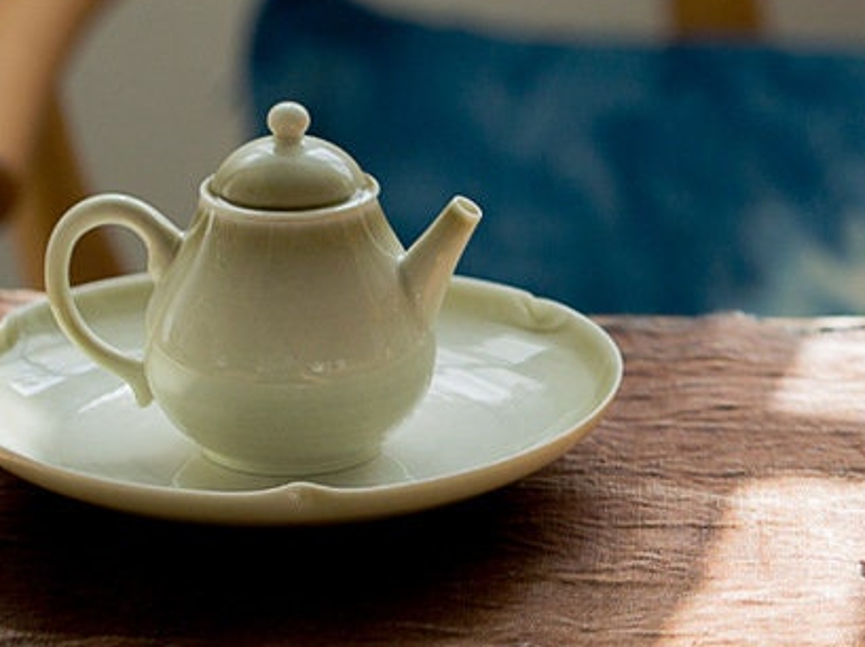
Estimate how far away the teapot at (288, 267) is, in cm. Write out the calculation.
Opposite edges: (67, 209), (419, 403)
Actual span ≈ 9.4 cm
Span in the image = √((419 - 67)² + (403 - 209)²) = 402 px
Focal length ≈ 4620 px
Depth = focal length · actual span / span in the image = 4620 · 9.4 / 402 = 108.0 cm
